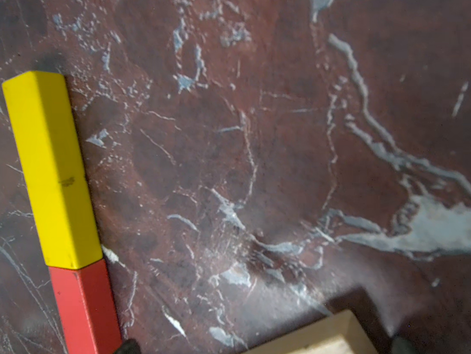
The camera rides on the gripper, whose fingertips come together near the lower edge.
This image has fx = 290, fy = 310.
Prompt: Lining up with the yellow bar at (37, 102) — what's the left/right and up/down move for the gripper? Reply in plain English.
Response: Needs 10.6 cm left and 6.1 cm up to point at the yellow bar at (37, 102).

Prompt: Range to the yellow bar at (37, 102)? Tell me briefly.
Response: Approximately 13.4 cm.

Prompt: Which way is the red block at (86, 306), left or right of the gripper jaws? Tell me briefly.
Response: Left, that's it.

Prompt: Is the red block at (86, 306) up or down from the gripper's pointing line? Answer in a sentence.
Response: To aim directly at the red block at (86, 306), the end effector must shift, in its own frame, down.

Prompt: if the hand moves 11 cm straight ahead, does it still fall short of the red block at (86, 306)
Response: No

